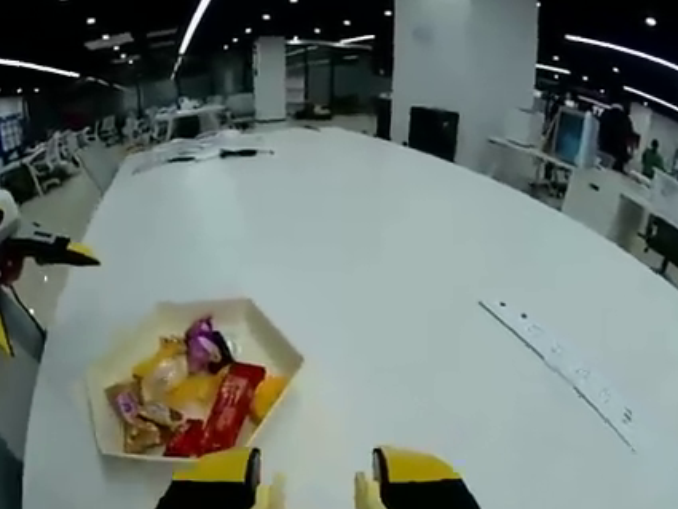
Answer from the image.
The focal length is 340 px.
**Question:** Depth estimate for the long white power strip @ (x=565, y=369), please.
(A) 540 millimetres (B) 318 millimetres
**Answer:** (B) 318 millimetres

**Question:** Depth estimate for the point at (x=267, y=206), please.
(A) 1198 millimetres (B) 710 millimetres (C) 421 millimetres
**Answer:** (B) 710 millimetres

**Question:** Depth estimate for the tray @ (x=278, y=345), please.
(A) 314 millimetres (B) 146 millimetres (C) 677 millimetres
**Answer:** (A) 314 millimetres

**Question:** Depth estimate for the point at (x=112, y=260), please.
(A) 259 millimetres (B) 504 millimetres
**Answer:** (B) 504 millimetres

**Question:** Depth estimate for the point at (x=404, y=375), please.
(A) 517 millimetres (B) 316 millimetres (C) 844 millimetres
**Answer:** (B) 316 millimetres

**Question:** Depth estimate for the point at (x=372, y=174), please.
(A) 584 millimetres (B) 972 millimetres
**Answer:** (B) 972 millimetres

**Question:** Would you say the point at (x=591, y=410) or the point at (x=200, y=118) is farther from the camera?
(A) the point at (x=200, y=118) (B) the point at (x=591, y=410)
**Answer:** (A) the point at (x=200, y=118)

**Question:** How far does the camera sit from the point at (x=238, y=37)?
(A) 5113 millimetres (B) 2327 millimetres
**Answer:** (A) 5113 millimetres

